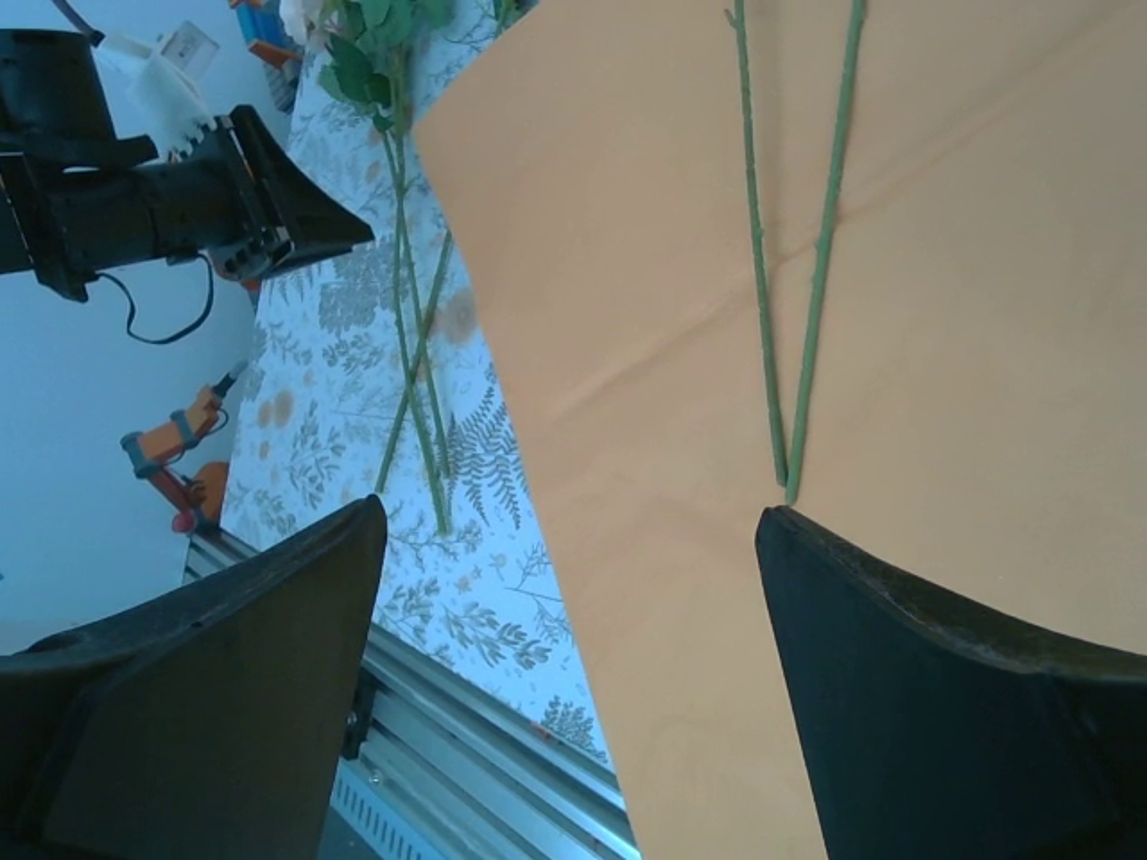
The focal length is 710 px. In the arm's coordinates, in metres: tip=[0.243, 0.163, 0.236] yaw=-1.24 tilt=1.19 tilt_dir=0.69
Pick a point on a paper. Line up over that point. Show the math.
Paper: at (977, 416)
Where the gripper would land: (906, 541)
Offset right in the picture ~ 0.034 m
Offset up in the picture ~ 0.052 m
Picture right, in the arm's axes = (cos(yaw), sin(yaw)) = (cos(-1.24), sin(-1.24)) = (0.325, -0.946)
Picture up, in the arm's axes = (-sin(yaw), cos(yaw)) = (0.946, 0.325)
Move = offset right * picture right + offset up * picture up = 0.034 * (0.325, -0.946) + 0.052 * (0.946, 0.325) = (0.060, -0.015) m
New position = tip + move = (0.243, 0.163) + (0.060, -0.015) = (0.303, 0.148) m
Length of the move = sqrt(0.060**2 + (-0.015)**2) = 0.062 m
Lined up to begin with (within 0.02 m)? 0.062 >= 0.02, so no
